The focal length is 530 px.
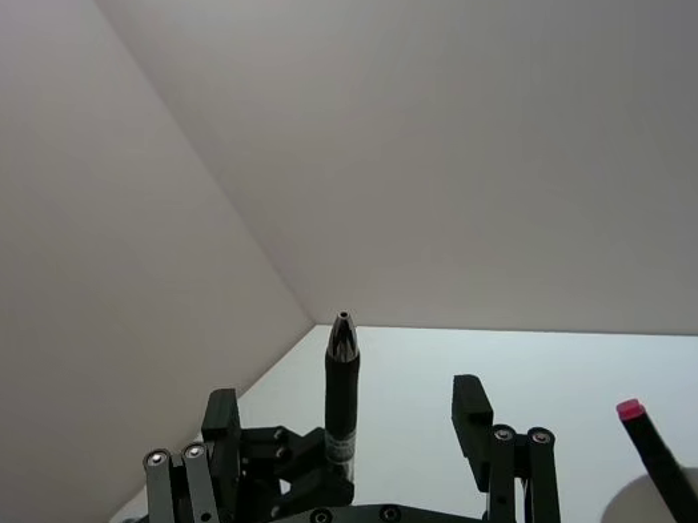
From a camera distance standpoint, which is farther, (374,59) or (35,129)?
(35,129)

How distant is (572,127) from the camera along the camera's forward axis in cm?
45.9

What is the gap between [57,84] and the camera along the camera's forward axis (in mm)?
775

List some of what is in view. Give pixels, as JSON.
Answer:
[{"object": "pen", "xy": [341, 390]}]

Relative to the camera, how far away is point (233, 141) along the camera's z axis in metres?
0.816

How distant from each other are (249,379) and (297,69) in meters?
0.579

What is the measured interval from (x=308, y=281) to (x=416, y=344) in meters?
0.276

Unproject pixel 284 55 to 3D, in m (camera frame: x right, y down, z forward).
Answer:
(-0.078, -0.248, 0.619)

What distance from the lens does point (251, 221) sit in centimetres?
96.2

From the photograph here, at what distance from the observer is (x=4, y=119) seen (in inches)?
28.77

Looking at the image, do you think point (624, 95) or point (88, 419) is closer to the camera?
point (624, 95)

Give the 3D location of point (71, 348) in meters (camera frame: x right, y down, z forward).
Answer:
(-0.422, 0.132, 0.785)

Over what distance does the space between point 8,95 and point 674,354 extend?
2.953 ft

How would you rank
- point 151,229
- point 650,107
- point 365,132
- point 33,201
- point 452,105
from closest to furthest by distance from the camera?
1. point 650,107
2. point 452,105
3. point 365,132
4. point 33,201
5. point 151,229

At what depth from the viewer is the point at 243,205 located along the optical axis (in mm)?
943

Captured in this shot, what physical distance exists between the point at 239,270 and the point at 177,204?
0.165 meters

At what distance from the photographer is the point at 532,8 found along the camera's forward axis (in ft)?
1.363

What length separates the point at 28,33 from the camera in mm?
750
